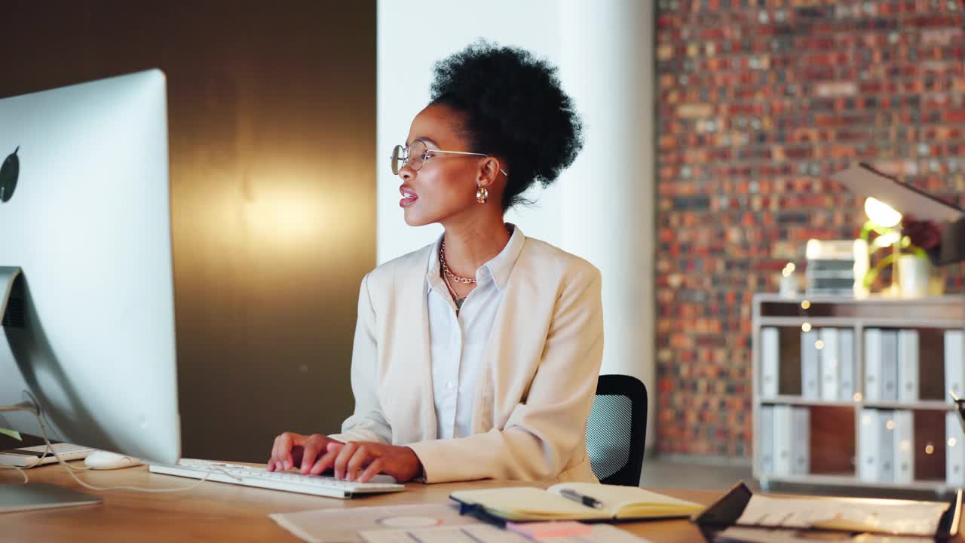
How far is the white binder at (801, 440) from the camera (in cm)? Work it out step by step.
Edges: (800, 406), (800, 475)
Real size ≈ 33.9 cm
Size in pixels = 475 - 406 = 69 px
Focal length ≈ 920 px
Distance from the camera = focal length * real size / size in pixels = 920 * 33.9 / 69 = 452.0 cm
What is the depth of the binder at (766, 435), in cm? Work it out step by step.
Edges: (766, 404), (766, 474)
Real size ≈ 34.8 cm
Size in pixels = 474 - 404 = 70 px
Distance from the camera = focal length * real size / size in pixels = 920 * 34.8 / 70 = 457.4 cm
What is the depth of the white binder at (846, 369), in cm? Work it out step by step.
Edges: (847, 328), (847, 401)
Real size ≈ 35.3 cm
Size in pixels = 401 - 328 = 73 px
Distance from the camera = focal length * real size / size in pixels = 920 * 35.3 / 73 = 444.9 cm
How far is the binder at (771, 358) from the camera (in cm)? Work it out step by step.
Edges: (770, 326), (770, 398)
Real size ≈ 36.0 cm
Size in pixels = 398 - 326 = 72 px
Distance from the camera = focal length * real size / size in pixels = 920 * 36.0 / 72 = 460.0 cm
